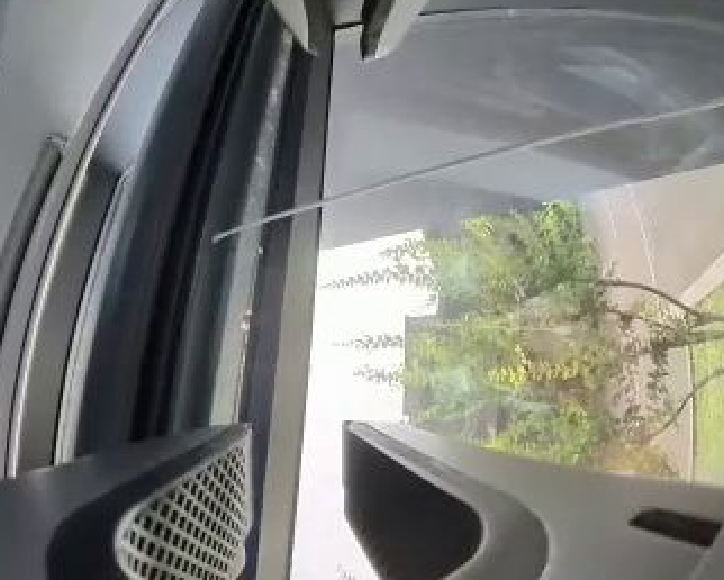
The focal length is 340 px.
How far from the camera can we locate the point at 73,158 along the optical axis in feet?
0.685

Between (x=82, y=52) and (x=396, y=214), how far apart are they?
59.6 cm

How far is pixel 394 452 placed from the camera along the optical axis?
0.092 meters

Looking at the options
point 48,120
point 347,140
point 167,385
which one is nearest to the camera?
point 167,385

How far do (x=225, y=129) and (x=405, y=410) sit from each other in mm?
215

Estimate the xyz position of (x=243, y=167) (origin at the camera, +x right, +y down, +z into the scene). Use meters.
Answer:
(-0.072, -0.075, 0.192)

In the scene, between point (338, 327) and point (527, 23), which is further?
point (527, 23)

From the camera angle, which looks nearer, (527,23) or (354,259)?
(354,259)

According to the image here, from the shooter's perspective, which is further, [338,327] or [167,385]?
[338,327]

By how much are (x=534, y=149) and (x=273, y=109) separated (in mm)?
206

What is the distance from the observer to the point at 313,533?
0.641 ft

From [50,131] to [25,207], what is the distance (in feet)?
0.646

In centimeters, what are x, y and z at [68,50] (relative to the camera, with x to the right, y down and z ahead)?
(-47.8, -39.5, 35.5)

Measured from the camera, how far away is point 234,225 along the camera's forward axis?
18.2cm

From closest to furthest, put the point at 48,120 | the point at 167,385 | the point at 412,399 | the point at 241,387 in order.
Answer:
1. the point at 167,385
2. the point at 241,387
3. the point at 412,399
4. the point at 48,120

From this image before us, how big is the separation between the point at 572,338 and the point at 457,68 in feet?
0.842

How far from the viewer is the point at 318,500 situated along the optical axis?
20.1 centimetres

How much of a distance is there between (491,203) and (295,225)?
14.4cm

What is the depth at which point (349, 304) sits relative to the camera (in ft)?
0.781

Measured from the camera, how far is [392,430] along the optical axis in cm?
10.6

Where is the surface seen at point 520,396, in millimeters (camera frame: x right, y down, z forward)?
(102, 69, 210)

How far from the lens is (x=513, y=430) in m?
0.206

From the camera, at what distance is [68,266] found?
55.9 cm
